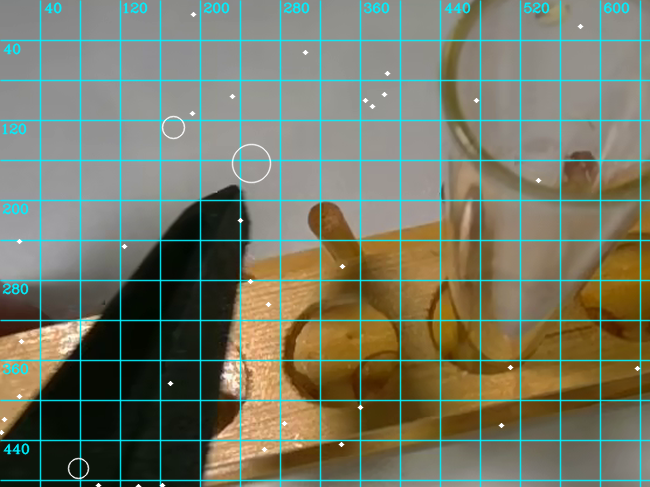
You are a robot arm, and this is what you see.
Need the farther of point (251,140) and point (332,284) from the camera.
It would be point (251,140).
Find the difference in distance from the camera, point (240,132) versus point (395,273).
That's about 12.2 cm.
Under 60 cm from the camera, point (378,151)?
Yes.
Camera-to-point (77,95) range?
It's about 29.3 cm away.
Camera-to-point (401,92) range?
Maybe 26.3 cm.
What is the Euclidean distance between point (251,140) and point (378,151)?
roughly 4.5 cm
